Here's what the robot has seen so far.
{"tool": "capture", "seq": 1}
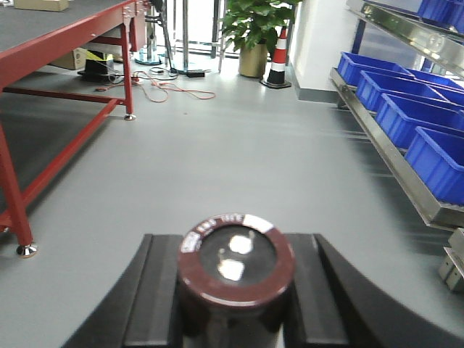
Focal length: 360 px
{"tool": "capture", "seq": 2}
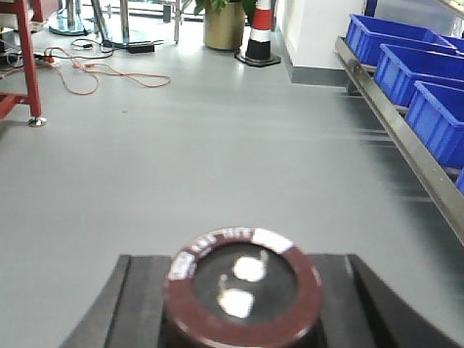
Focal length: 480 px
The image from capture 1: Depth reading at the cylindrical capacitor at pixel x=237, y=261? 0.09 m from the camera.
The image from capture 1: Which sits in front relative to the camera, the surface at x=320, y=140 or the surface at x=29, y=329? It looks like the surface at x=29, y=329 is nearer.
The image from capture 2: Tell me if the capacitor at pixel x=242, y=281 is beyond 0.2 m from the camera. No.
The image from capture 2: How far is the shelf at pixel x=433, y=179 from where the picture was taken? Looks like 1.58 m.
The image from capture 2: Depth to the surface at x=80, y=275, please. 1.54 m, roughly.
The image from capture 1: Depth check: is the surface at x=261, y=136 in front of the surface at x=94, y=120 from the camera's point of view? No.
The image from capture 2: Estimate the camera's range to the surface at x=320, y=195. That's 2.01 m.
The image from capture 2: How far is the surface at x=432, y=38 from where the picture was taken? 2.54 m or so.
